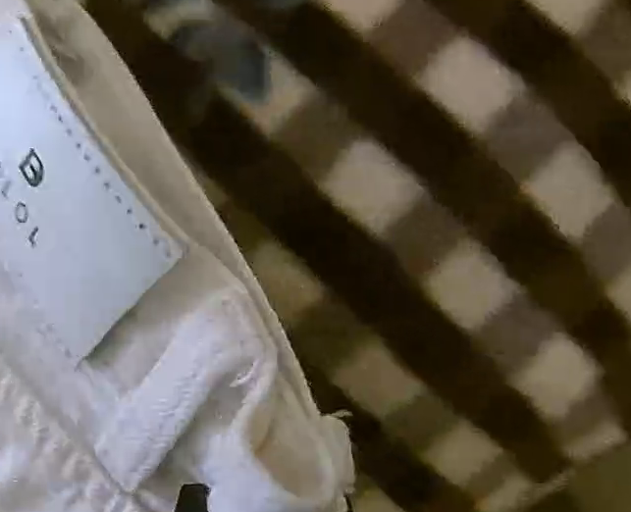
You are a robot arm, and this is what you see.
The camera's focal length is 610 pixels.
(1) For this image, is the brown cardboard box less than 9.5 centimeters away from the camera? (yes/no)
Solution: I'd need a view that shows the brown cardboard box, and this one doesn't.
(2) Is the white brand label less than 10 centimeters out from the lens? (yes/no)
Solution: no
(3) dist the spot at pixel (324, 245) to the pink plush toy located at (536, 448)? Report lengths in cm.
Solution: No pink plush toy in view, so I can't say.
